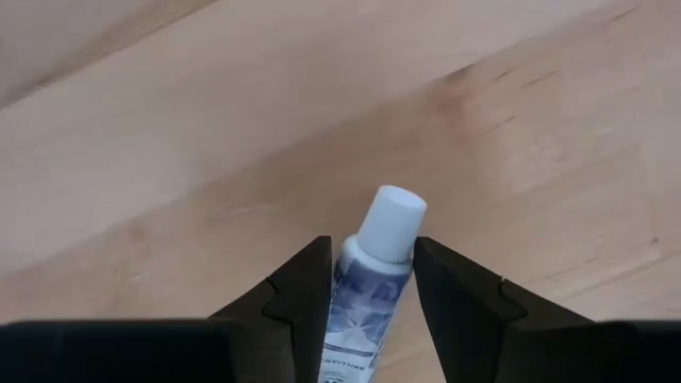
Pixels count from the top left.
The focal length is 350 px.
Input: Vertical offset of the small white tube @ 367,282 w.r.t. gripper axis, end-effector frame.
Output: 0.5cm down
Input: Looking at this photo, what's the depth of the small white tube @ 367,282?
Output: approx. 10.3cm
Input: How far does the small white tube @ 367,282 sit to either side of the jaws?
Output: 0.3cm to the left
